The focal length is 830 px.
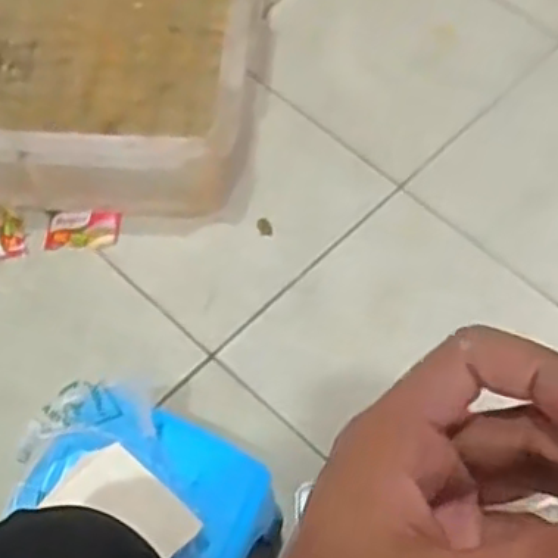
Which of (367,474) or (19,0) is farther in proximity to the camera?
(19,0)

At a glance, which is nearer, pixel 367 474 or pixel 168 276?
pixel 367 474

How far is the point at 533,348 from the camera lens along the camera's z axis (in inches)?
9.71

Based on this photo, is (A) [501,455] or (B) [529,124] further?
(B) [529,124]

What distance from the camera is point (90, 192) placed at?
3.179ft

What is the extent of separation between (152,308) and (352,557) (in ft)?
2.24

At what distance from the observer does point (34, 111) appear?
105.6 centimetres

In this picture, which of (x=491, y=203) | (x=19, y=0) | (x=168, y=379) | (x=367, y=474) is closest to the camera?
(x=367, y=474)

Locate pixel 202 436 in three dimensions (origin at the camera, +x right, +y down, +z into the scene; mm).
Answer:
(-65, 133, 688)

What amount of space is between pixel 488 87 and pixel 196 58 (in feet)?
1.20

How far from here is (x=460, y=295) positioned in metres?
0.88

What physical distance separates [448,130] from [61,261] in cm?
48.4

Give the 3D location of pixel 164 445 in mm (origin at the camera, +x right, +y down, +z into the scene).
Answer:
(-95, 137, 667)

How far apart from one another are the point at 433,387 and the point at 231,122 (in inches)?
26.55

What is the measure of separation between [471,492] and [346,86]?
876 mm

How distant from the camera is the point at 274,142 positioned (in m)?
1.04

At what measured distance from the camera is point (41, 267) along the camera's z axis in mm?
933

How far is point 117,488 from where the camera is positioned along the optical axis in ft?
1.99

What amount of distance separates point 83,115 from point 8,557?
74.5cm

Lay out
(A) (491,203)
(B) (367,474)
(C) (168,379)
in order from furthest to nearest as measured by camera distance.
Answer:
(A) (491,203), (C) (168,379), (B) (367,474)

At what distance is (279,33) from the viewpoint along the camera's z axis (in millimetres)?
1122

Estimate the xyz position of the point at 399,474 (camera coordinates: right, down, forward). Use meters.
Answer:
(0.036, 0.058, 0.242)

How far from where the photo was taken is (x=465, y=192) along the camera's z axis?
982 mm
